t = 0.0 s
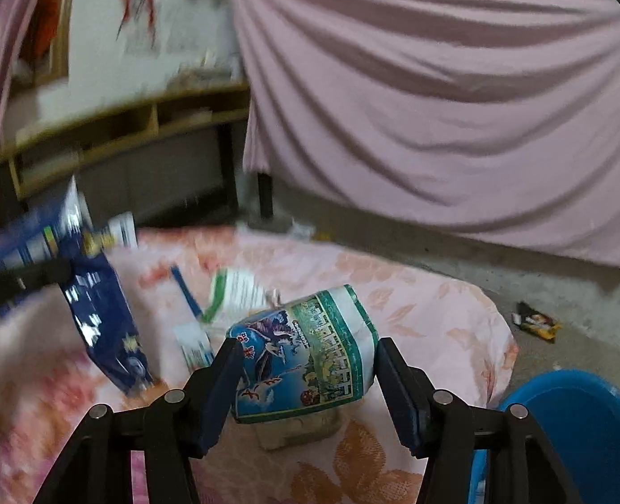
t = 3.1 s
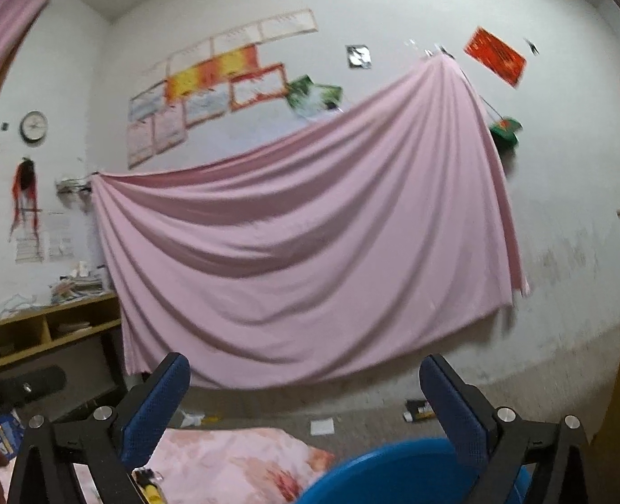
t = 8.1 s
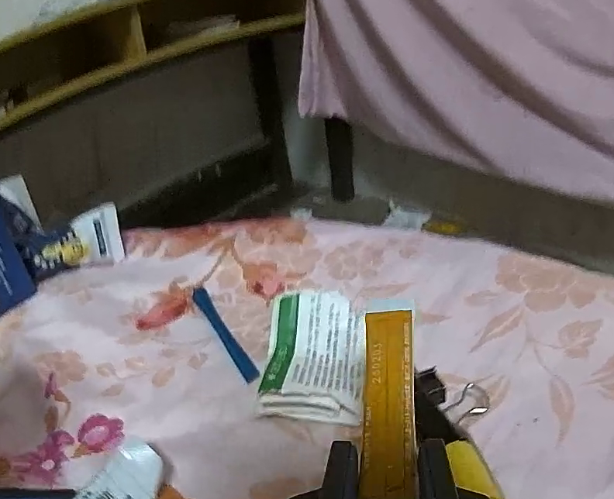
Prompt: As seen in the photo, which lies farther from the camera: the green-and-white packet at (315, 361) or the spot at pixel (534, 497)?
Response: The green-and-white packet at (315, 361).

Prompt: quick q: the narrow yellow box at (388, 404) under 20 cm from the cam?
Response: Yes.

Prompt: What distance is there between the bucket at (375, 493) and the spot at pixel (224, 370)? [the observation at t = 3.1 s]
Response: 88.7 cm.

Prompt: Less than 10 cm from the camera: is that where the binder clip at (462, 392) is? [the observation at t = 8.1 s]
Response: No.

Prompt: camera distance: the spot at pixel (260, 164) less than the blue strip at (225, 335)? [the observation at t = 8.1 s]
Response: No.

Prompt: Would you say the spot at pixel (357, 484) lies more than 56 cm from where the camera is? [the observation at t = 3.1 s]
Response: No.

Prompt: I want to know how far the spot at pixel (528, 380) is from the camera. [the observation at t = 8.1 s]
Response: 17.5 cm.

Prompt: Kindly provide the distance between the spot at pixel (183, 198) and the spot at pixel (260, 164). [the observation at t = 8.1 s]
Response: 29.7 cm.

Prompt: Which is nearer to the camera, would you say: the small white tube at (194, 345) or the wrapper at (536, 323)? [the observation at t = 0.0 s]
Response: The small white tube.

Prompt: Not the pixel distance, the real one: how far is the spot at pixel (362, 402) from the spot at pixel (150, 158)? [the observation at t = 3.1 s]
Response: 154.7 cm.

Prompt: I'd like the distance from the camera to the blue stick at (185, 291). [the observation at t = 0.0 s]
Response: 23.3 cm.

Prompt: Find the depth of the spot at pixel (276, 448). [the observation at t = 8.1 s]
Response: 17.4 cm.

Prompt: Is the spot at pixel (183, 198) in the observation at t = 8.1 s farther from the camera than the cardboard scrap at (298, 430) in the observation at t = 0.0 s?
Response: Yes.

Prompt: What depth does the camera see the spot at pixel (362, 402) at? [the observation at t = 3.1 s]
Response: 105.1 cm.

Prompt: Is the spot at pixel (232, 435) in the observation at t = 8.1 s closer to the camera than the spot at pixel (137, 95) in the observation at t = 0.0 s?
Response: Yes.

